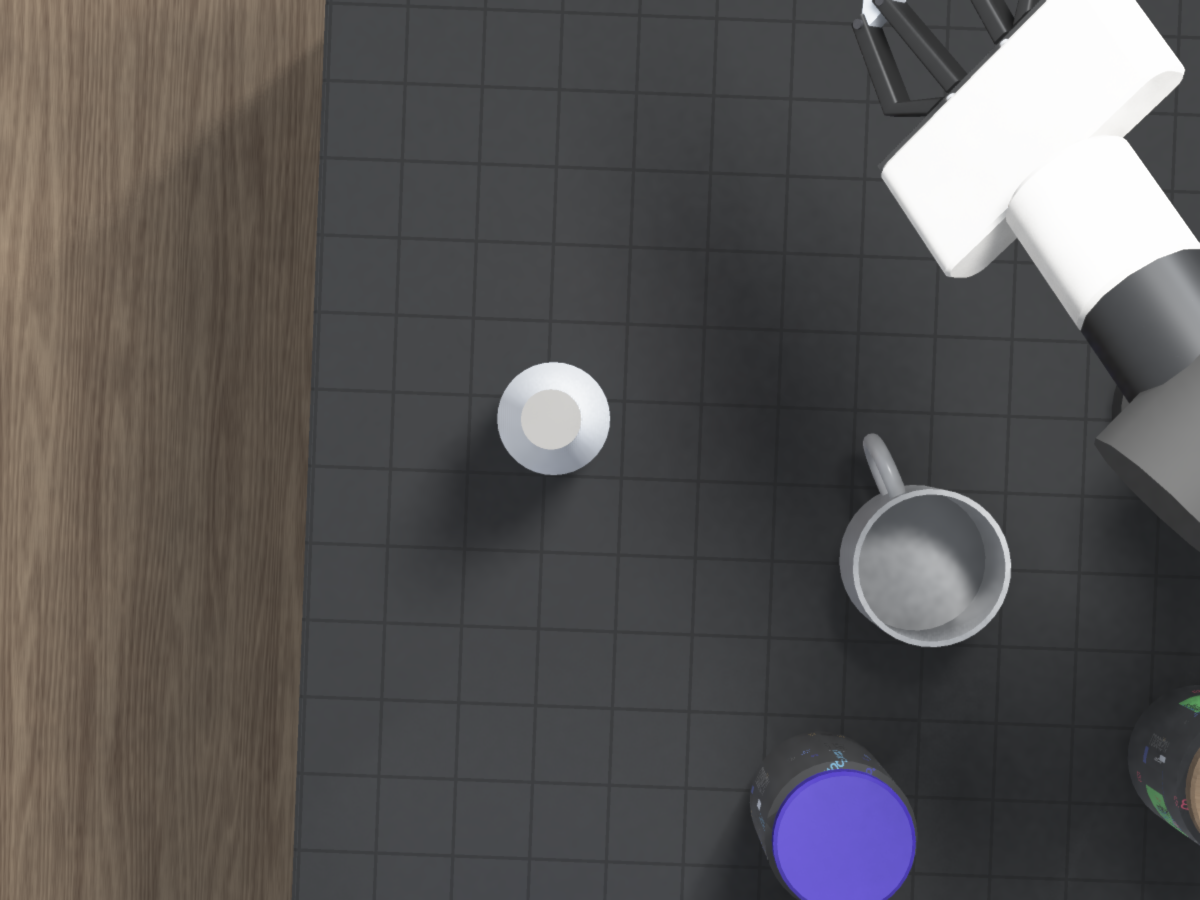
distance from camera to the mug seen at (x=922, y=559) ... 1.51 meters
point (x=924, y=265) depth value ... 1.51 meters
viewer distance to point (x=912, y=607) ... 1.51 meters
depth of the jar seen at (x=832, y=820) ... 1.37 meters
estimated depth of point (x=192, y=763) ... 2.38 meters
